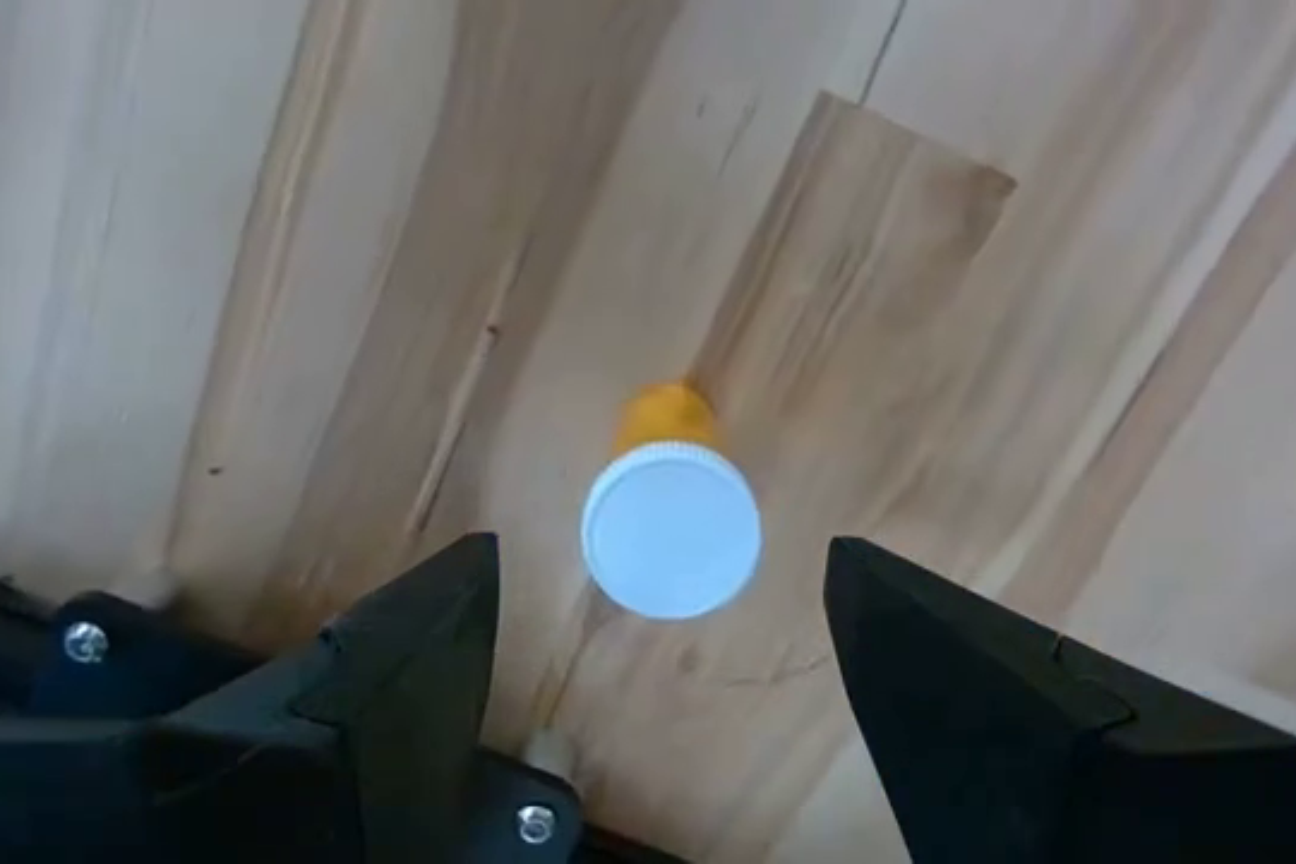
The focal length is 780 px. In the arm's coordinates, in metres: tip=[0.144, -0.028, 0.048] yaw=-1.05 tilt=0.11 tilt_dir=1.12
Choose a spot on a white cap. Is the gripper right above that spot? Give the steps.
White cap: at (670, 529)
Going straight down, the gripper lands at: (676, 521)
Offset right in the picture ~ -0.001 m
Offset up in the picture ~ -0.002 m
Picture right, in the arm's axes = (cos(yaw), sin(yaw)) = (cos(-1.05), sin(-1.05)) = (0.498, -0.867)
Picture up, in the arm's axes = (-sin(yaw), cos(yaw)) = (0.867, 0.498)
Move = offset right * picture right + offset up * picture up = -0.001 * (0.498, -0.867) + (-0.002) * (0.867, 0.498) = (-0.002, 0.000) m
Target = tip + move = (0.144, -0.028) + (-0.002, 0.000) = (0.142, -0.028) m
Length of the move = sqrt((-0.002)**2 + 0.000**2) = 0.002 m
Lined up (within 0.02 m)? 0.002 < 0.02, so yes
